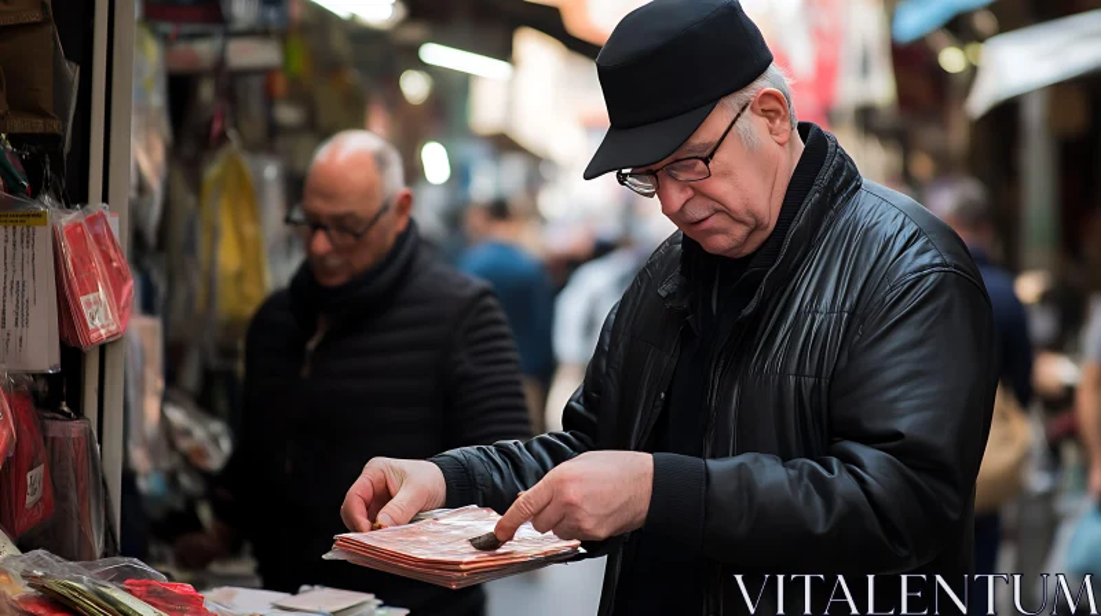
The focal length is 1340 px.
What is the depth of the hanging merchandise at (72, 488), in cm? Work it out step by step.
Edge pixels: (68, 419), (68, 559)
Physical span ≈ 29.2 cm
Span in the image = 559 - 419 = 140 px
Distance from the camera = focal length × physical span / span in the image = 1340 × 29.2 / 140 = 279.5 cm
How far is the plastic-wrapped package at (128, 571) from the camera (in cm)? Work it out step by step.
Edge pixels: (77, 563), (168, 581)
Physical span ≈ 18.5 cm
Span in the image = √((168 - 77)² + (581 - 563)²) = 93 px
Distance from the camera = focal length × physical span / span in the image = 1340 × 18.5 / 93 = 266.6 cm
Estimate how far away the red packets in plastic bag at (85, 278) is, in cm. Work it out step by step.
Edge pixels: (83, 209), (95, 346)
Physical span ≈ 27.9 cm
Span in the image = √((95 - 83)² + (346 - 209)²) = 138 px
Distance from the camera = focal length × physical span / span in the image = 1340 × 27.9 / 138 = 270.9 cm
